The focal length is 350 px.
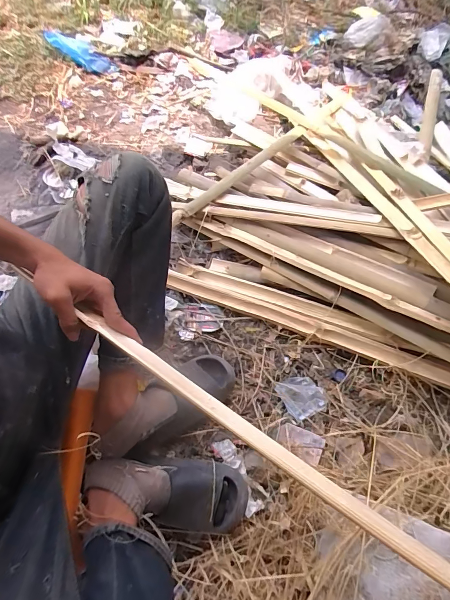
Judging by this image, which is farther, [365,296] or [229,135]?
[229,135]

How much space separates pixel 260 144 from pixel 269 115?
22.2 centimetres

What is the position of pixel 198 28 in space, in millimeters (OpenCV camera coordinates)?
(-98, -1001, 1297)

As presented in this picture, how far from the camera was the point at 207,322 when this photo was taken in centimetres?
83.0

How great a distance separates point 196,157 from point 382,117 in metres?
0.693

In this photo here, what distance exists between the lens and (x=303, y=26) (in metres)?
1.357

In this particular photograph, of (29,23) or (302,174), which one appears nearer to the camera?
(302,174)

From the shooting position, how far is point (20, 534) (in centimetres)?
39.6

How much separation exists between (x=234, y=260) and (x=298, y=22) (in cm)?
109.6

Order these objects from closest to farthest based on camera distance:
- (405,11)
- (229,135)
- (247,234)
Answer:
(247,234)
(229,135)
(405,11)

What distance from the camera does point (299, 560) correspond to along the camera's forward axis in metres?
0.588

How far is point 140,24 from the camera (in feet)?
4.253

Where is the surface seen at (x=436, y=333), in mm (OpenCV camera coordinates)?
(447, 72, 755)

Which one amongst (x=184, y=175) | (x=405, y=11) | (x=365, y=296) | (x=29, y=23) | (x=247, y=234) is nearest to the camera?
(x=365, y=296)

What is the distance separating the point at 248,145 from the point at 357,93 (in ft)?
1.891

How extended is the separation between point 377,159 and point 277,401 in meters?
0.689

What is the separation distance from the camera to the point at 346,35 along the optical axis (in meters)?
1.339

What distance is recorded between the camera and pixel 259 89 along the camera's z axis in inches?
45.99

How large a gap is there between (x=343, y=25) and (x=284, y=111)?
63.9cm

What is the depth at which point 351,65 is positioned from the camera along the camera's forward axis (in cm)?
130.7

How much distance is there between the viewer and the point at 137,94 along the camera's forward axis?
1.164 metres

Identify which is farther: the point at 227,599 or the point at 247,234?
the point at 247,234

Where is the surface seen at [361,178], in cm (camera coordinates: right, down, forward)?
(36.1, -32.2, 94.2)
